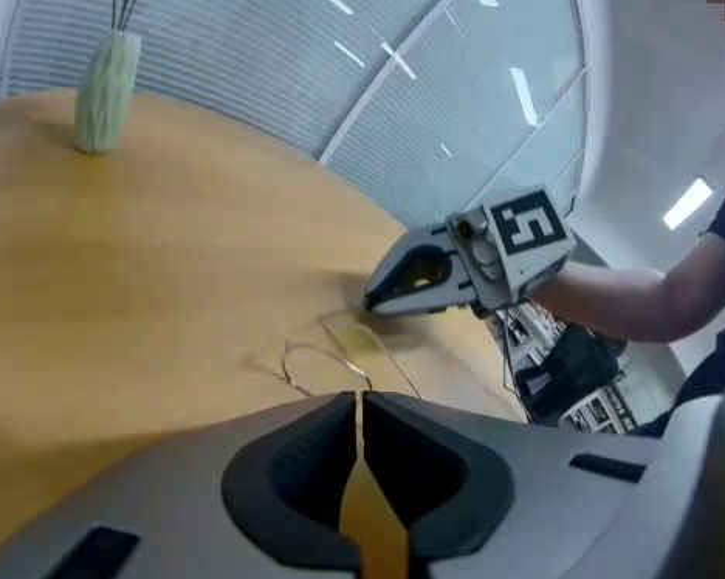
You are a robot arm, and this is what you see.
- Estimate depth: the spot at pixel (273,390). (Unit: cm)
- Roughly 13.4 cm
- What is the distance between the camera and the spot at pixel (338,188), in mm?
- Roughly 608 mm
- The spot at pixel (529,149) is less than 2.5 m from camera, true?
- Yes
